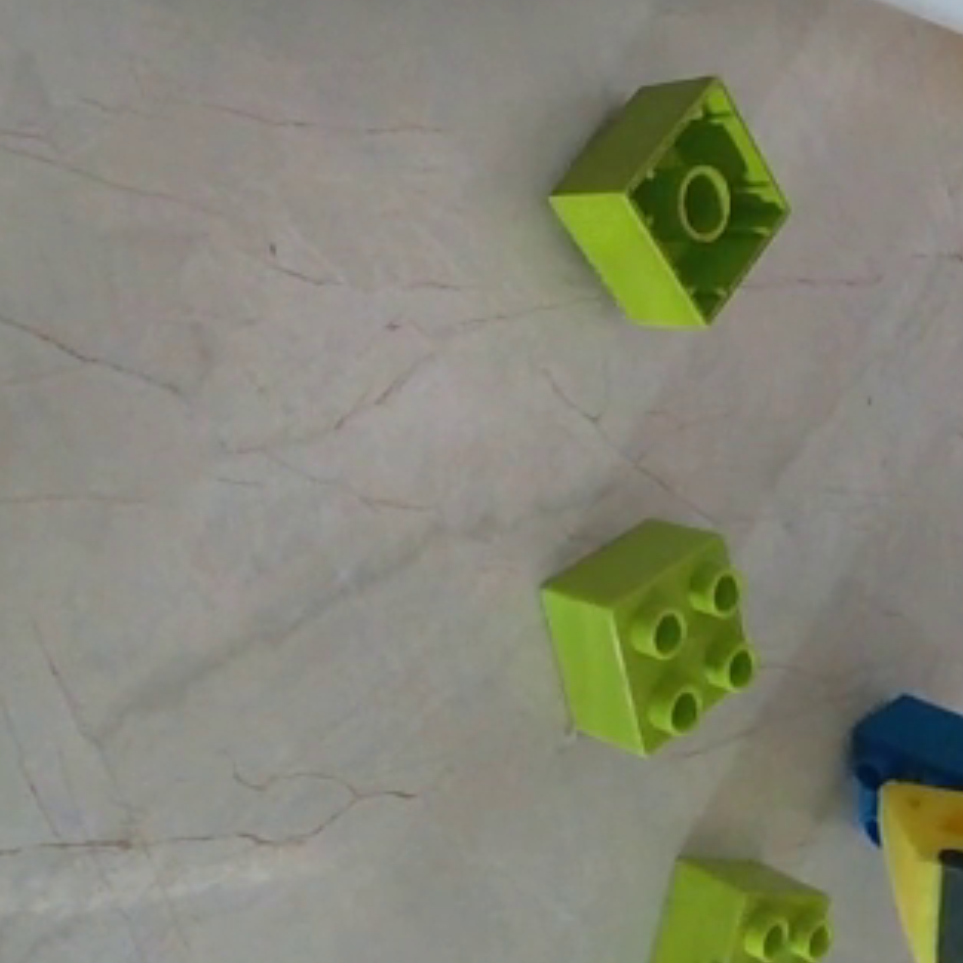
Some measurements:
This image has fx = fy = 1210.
1. Is the blue lego located at (x=918, y=743) nearer the camera than the lime green brick located at (x=667, y=200), or is it the reverse?
[A] the lime green brick
[B] the blue lego
[A] the lime green brick
